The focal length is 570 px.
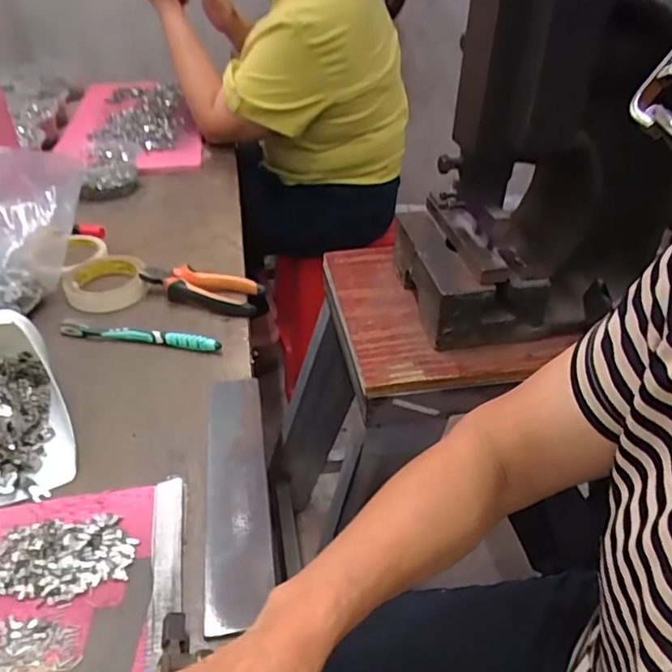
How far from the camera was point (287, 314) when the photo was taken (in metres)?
1.56

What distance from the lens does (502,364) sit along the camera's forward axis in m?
0.65

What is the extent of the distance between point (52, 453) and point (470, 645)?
417 mm

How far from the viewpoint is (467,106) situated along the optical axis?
0.65 meters

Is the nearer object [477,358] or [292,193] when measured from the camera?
[477,358]

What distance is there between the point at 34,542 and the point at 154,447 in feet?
0.40

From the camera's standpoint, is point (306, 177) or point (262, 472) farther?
point (306, 177)

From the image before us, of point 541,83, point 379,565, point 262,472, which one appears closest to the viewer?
point 379,565

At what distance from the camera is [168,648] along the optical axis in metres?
0.36

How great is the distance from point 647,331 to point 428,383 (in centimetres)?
33.7

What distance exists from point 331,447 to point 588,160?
72.9 cm

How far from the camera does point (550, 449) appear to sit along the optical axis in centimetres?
38.5

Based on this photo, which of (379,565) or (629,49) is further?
(629,49)

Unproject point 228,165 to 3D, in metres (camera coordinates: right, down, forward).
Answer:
(-0.200, -0.318, 1.077)

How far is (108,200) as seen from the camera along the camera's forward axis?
931 mm

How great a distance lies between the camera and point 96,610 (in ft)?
1.25

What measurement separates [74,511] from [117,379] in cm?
17.3

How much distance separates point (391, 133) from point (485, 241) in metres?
0.58

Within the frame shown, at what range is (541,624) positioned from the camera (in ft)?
1.75

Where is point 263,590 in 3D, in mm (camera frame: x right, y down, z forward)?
(-51, 180, 405)

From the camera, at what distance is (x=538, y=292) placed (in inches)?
25.63

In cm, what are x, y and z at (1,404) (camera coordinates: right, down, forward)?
(-29.3, 6.0, 50.1)

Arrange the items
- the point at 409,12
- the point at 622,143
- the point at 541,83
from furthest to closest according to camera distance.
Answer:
the point at 409,12 > the point at 622,143 > the point at 541,83
